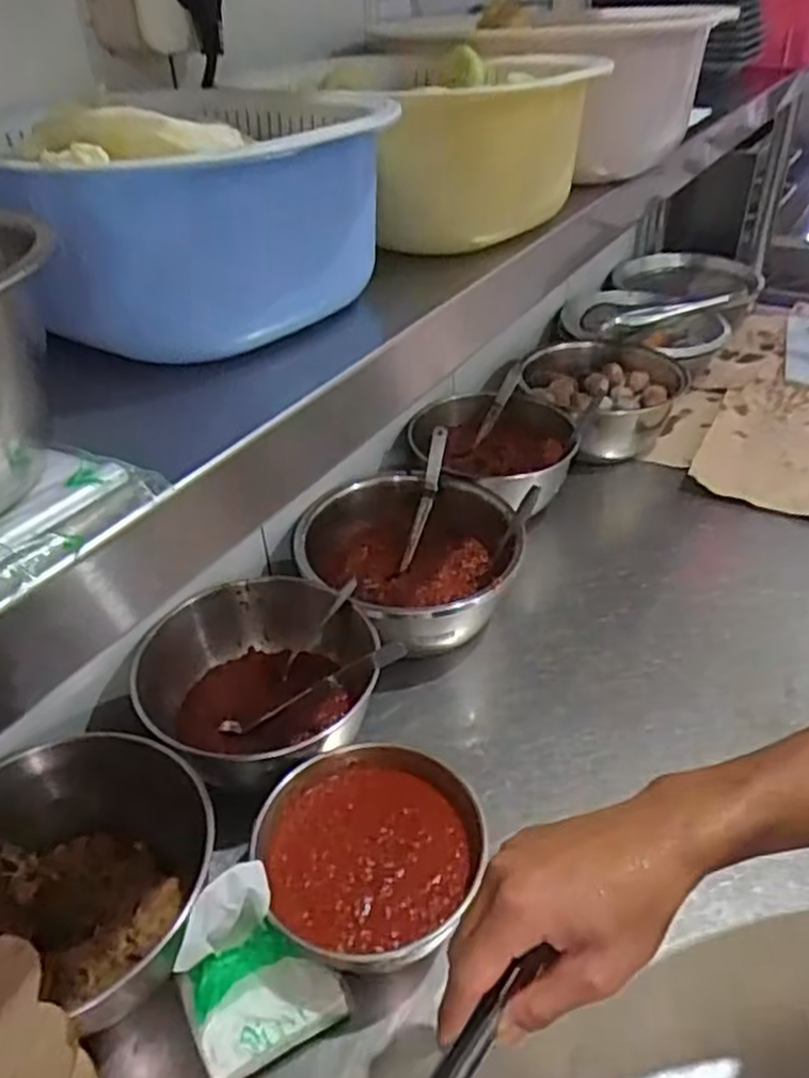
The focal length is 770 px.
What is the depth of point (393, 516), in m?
0.78
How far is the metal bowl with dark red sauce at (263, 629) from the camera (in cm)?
69.8
